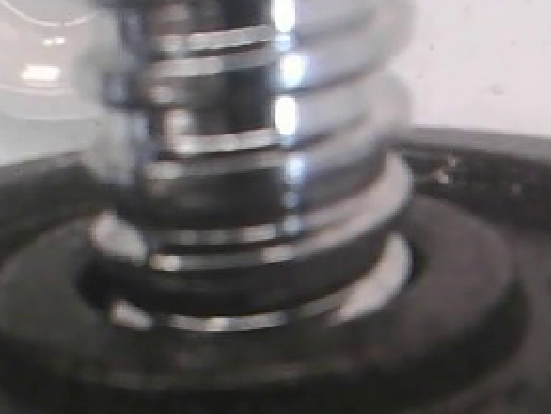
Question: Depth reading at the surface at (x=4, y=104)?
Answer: 18.1 cm

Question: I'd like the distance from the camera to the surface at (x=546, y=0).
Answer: 19.4 cm

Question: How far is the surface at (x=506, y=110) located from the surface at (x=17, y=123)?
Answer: 9.8 cm

